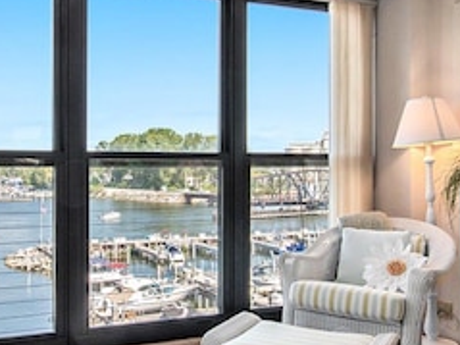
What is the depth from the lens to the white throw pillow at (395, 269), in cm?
381.8
